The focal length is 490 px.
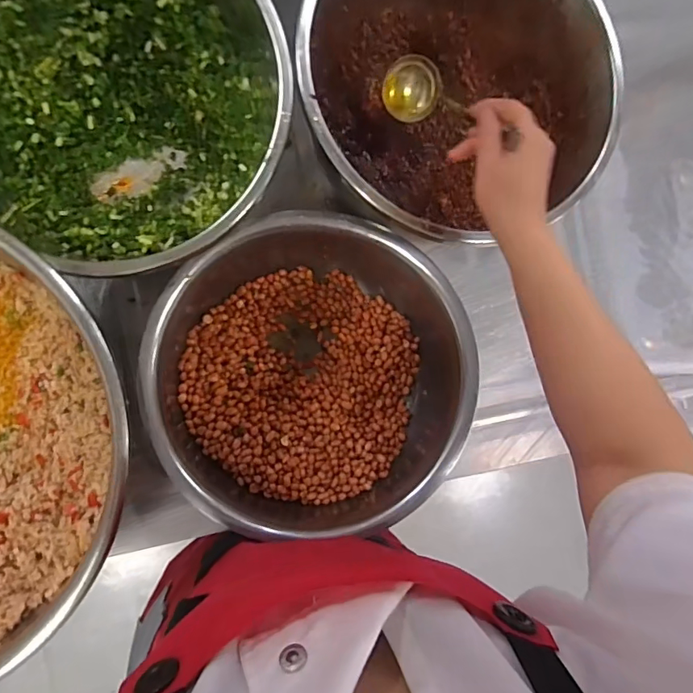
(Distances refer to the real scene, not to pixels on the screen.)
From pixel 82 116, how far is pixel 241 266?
24.2cm

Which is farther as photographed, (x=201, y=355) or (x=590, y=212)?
(x=590, y=212)

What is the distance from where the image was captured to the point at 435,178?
2.077 feet

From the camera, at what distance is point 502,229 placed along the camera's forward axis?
1.382ft

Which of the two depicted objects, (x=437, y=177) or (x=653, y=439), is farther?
(x=437, y=177)

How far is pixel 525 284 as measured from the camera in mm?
421

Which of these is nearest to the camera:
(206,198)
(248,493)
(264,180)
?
(264,180)

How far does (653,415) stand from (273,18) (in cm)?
48.0

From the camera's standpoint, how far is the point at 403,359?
23.96 inches

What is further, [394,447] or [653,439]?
[394,447]

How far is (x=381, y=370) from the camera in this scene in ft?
1.993

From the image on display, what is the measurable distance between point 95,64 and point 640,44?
27.51 inches

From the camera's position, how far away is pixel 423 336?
67.0 cm

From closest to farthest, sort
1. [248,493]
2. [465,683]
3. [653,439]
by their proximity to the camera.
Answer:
1. [465,683]
2. [653,439]
3. [248,493]

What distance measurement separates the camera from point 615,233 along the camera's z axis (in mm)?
724

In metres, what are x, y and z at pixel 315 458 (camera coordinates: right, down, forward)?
(-0.040, 0.134, 0.567)

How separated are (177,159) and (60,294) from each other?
26.8cm

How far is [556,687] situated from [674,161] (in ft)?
2.486

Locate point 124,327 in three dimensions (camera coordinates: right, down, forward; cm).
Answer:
(-27.3, -2.1, 58.1)

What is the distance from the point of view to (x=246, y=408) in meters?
0.564

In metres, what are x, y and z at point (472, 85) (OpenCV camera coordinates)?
(0.153, -0.322, 0.649)

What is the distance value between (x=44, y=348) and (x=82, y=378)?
0.179ft

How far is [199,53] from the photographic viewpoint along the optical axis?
562mm
